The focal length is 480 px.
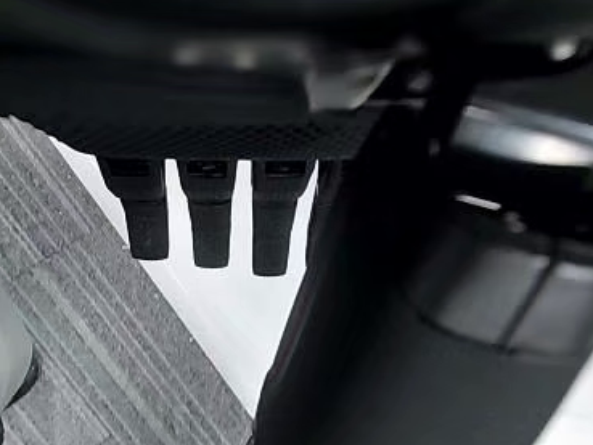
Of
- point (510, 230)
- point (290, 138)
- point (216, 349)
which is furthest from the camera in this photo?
point (216, 349)

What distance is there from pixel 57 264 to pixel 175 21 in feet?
1.902

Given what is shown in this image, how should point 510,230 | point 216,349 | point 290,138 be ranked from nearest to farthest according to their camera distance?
1. point 510,230
2. point 290,138
3. point 216,349

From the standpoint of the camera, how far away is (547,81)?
4.9 centimetres

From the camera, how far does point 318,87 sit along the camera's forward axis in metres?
0.053

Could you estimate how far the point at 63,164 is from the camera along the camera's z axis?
23.11 inches

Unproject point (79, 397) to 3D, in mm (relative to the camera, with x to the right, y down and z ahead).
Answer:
(-255, 205, 515)

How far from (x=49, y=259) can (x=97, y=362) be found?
13.8 centimetres

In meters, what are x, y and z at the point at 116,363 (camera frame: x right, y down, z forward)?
(-0.218, 0.171, 0.543)

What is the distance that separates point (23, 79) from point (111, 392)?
562 mm

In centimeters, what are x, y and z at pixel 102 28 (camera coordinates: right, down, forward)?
(-1.8, -1.8, 4.6)

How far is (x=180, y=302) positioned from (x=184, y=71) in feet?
1.735

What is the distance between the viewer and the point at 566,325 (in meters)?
0.045

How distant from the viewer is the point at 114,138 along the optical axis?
7.4cm

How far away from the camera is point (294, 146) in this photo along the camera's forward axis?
77 mm

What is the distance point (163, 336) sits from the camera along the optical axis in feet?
1.893

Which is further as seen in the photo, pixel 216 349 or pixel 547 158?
pixel 216 349

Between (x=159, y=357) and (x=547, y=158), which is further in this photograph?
(x=159, y=357)

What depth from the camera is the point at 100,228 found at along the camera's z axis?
584mm

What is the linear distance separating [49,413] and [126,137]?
1.798ft

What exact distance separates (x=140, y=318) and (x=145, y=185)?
49.6 centimetres

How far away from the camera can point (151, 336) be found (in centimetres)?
57.2

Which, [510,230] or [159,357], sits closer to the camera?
[510,230]
